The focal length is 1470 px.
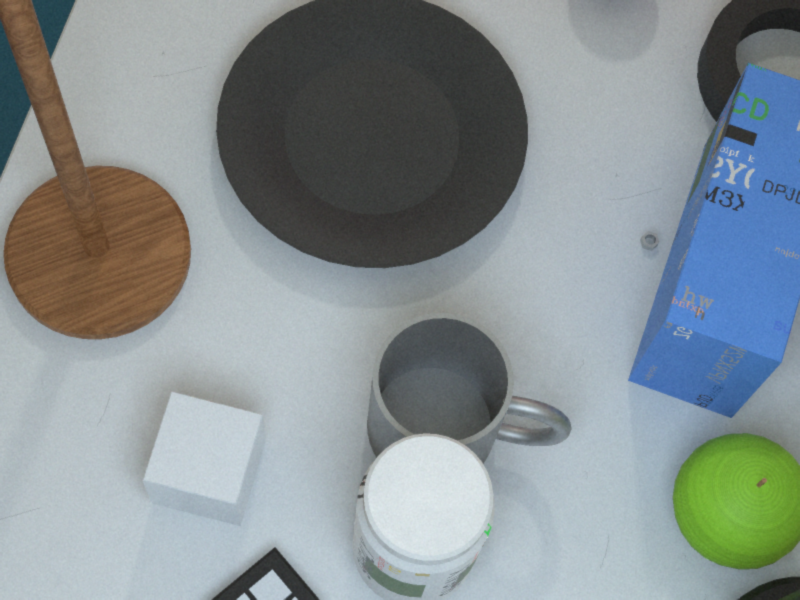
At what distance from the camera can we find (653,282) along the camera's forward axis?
873 mm

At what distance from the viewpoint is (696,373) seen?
804 millimetres

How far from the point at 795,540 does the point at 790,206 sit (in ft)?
0.581

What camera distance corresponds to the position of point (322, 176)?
882mm

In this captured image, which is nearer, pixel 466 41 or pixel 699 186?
pixel 699 186

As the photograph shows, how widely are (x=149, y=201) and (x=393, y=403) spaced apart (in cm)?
18.6

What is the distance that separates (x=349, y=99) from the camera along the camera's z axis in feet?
2.962

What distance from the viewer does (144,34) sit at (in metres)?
0.916

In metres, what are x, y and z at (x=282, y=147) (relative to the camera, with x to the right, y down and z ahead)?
(-0.071, -0.092, 0.887)

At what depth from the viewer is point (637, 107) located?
916 millimetres

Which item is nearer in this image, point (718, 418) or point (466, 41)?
point (718, 418)

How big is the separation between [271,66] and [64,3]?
108.5 centimetres

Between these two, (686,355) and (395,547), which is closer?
(395,547)

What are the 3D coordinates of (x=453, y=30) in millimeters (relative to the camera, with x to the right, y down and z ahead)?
(33, -168, 912)

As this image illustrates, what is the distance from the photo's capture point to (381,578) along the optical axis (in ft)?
2.448

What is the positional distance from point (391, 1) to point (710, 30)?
0.654 ft

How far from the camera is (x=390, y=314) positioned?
33.71 inches
